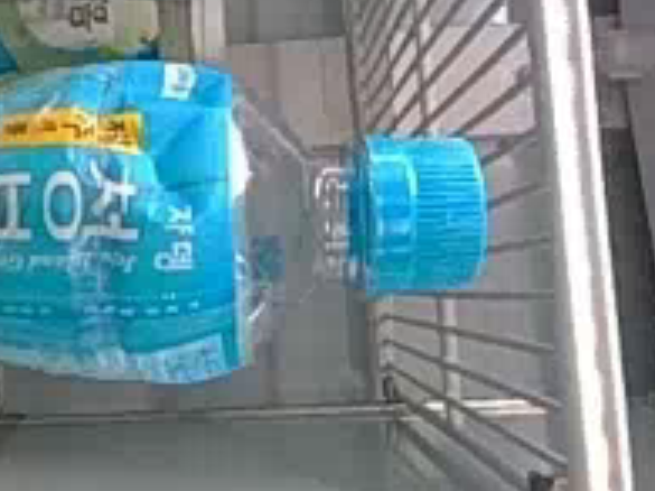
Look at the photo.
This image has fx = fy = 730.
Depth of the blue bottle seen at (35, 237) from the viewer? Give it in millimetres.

It's 115 millimeters away.

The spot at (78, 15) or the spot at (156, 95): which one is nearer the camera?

It looks like the spot at (156, 95) is nearer.

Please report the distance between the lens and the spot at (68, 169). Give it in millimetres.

115 millimeters from the camera.

